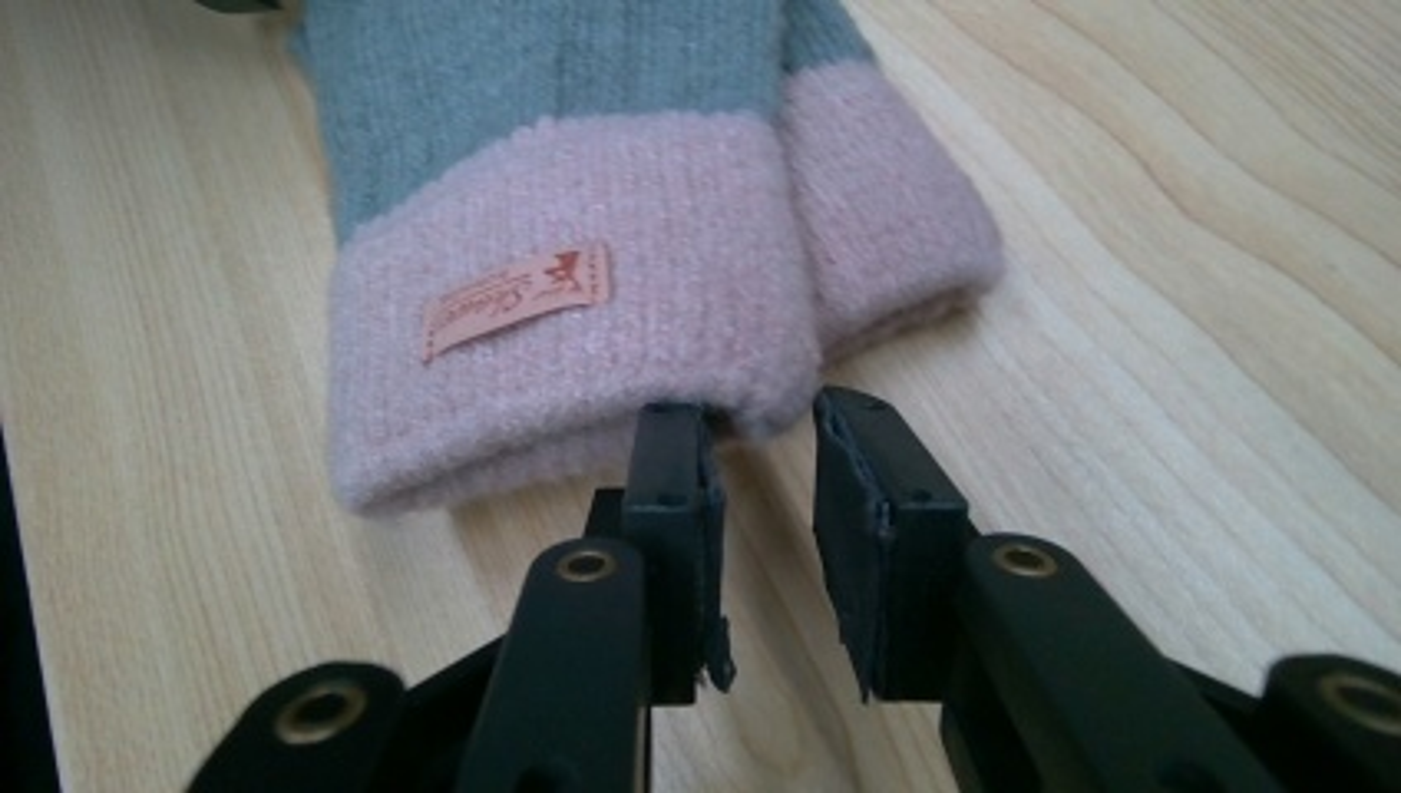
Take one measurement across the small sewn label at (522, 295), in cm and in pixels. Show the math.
Actual size ≈ 3.3 cm
Edges: (423, 329), (605, 267)
Size in pixels = √((605 - 423)² + (329 - 267)²) = 192 px
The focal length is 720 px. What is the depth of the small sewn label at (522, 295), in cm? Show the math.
Distance = focal length · actual size / size in pixels = 720 · 3.3 / 192 = 12.4 cm
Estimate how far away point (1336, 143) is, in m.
0.131
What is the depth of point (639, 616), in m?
0.062
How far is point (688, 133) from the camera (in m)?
0.130
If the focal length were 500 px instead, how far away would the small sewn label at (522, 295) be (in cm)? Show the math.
Distance = focal length · actual size / size in pixels = 500 · 3.3 / 192 = 8.6 cm
